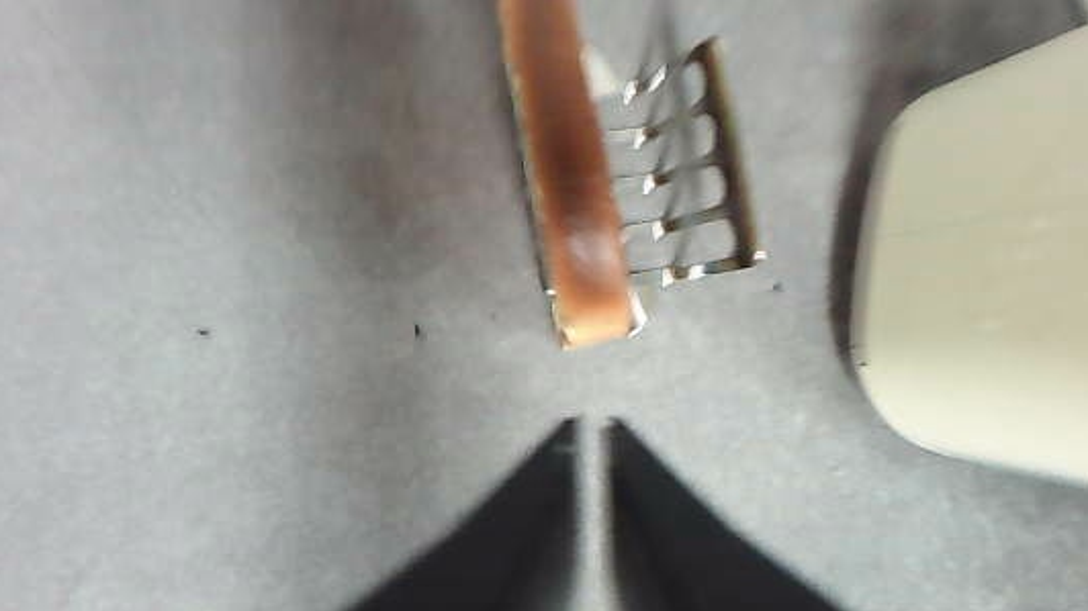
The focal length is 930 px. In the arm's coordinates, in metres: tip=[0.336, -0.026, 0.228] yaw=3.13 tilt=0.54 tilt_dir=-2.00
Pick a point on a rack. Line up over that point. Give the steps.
Rack: pixel (690, 166)
Where the gripper would land: (453, 407)
Gap right in the image ~ 0.094 m
Gap up in the image ~ 0.096 m
Image right, in the arm's axes = (cos(yaw), sin(yaw)) = (cos(3.13), sin(3.13)) = (-1.000, 0.012)
Image up, in the arm's axes = (-sin(yaw), cos(yaw)) = (-0.012, -1.000)
Move = gap right * image right + gap up * image up = 0.094 * (-1.000, 0.012) + 0.096 * (-0.012, -1.000) = (-0.095, -0.095) m
Goal = tip + move = (0.336, -0.026) + (-0.095, -0.095) = (0.241, -0.121) m
Length of the move = sqrt((-0.095)**2 + (-0.095)**2) = 0.134 m
Lined up to begin with (within 0.02 m)? 0.134 >= 0.02, so no
